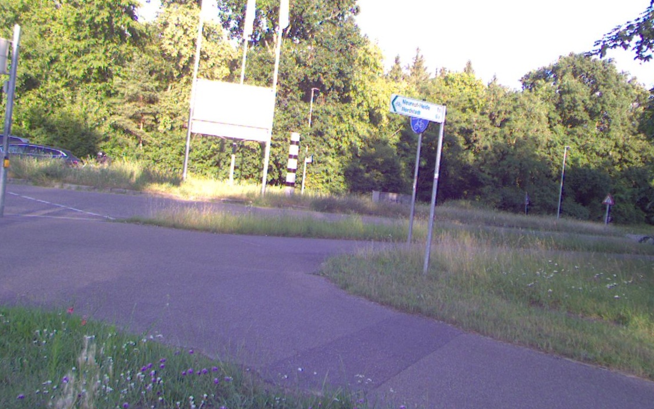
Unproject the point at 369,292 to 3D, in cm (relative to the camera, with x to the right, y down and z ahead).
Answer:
(53, 106, 731)

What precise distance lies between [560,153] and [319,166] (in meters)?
35.3

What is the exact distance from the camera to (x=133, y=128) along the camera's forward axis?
43.7 m

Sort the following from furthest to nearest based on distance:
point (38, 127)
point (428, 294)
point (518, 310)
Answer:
point (38, 127) → point (428, 294) → point (518, 310)

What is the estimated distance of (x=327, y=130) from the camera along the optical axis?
48614 mm

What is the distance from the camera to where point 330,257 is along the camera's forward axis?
33.5 feet

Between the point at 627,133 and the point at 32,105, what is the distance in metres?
72.8

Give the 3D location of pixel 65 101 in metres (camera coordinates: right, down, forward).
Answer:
(-18.79, -7.16, 41.68)

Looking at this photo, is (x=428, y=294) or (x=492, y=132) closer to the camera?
(x=428, y=294)

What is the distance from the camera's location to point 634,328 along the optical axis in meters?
6.78

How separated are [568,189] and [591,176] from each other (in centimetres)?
297

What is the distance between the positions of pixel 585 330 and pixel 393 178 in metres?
46.7

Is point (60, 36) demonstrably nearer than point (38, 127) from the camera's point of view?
No

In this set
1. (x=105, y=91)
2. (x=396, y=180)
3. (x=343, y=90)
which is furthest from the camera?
(x=343, y=90)

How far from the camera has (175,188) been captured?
2217 centimetres

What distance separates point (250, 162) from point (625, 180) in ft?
168

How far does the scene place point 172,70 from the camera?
50.8 meters

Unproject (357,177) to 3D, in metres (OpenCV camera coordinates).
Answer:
(2.70, -2.35, 51.08)

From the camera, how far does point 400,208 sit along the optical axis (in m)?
26.8

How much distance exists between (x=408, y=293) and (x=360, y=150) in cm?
4807

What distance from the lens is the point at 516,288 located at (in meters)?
8.18

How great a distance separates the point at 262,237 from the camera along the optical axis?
12.9 metres

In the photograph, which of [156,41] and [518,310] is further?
[156,41]
